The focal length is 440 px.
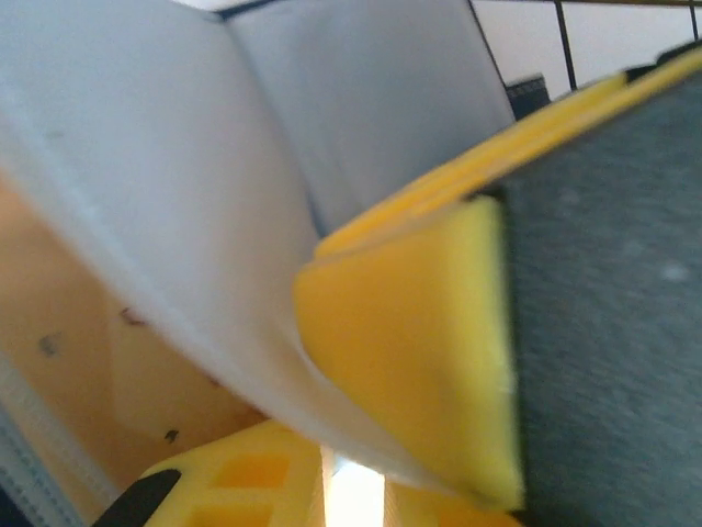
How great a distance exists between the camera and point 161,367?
83mm

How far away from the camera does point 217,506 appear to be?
0.190 feet

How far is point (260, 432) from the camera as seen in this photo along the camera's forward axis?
0.08m

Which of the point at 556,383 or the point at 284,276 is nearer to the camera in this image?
the point at 556,383

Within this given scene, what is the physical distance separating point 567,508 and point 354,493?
74 millimetres

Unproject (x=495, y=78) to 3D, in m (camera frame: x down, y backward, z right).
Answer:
(-0.059, -0.136, 0.046)

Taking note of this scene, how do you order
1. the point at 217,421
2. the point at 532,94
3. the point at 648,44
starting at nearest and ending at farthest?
the point at 217,421
the point at 532,94
the point at 648,44

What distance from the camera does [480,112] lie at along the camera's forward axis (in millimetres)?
132

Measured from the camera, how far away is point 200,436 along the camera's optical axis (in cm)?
8.6

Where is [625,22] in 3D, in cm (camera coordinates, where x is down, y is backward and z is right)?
(-9.8, -17.3, 11.2)

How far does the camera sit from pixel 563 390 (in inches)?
1.58

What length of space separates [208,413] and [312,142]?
65mm

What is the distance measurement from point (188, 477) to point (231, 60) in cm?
8.2

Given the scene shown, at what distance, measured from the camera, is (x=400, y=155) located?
117mm

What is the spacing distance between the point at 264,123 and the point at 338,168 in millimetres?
21

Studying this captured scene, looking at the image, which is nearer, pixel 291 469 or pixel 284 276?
pixel 291 469

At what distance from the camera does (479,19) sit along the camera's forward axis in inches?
5.28
